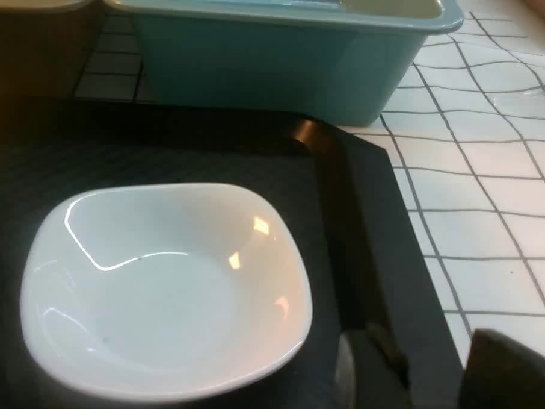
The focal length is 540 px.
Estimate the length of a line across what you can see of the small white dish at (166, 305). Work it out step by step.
Real size ≈ 11.7 cm
Edge pixels: (20, 302), (308, 283)
Size in pixels = √((308 - 20)² + (302 - 283)²) = 289 px
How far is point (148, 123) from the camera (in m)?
0.35
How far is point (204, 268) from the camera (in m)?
0.27
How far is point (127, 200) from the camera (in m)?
0.28
